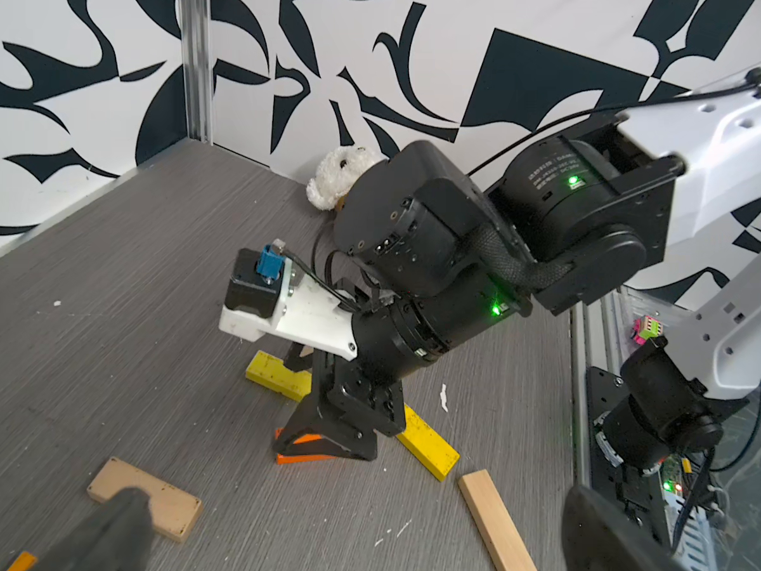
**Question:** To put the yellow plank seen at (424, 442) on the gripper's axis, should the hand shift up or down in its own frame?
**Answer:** Down

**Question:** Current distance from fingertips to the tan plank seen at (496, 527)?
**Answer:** 373 mm

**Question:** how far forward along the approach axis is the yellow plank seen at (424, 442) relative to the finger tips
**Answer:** 258 mm

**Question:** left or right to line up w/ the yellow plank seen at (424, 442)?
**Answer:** Right

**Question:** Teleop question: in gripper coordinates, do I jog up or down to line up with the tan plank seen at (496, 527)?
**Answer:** Down

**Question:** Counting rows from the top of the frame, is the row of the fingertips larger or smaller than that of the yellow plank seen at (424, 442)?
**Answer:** Larger

